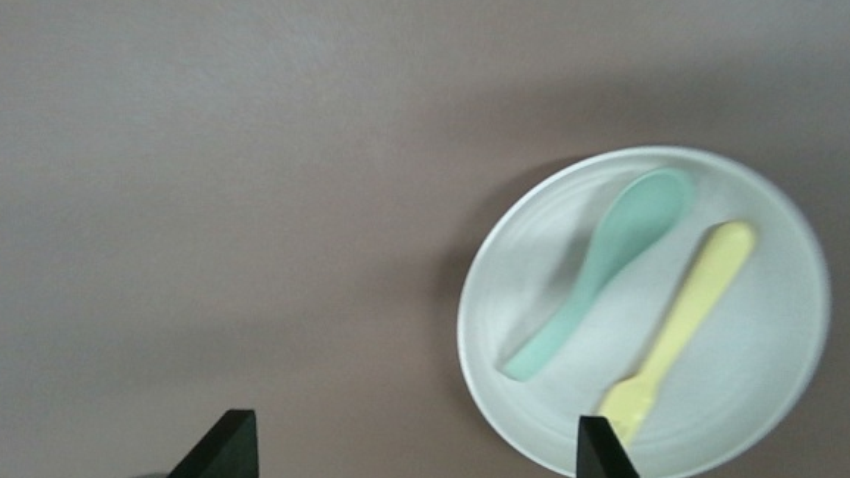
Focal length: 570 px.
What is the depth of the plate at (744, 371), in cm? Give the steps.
Physical span ≈ 20.2 cm
Opposite edges: (459, 314), (828, 314)
Span in the image = 828 - 459 = 369 px
Depth = focal length * physical span / span in the image = 570 * 20.2 / 369 = 31.2 cm
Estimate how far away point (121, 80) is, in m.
0.304
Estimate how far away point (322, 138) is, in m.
0.312
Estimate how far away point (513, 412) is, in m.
0.341
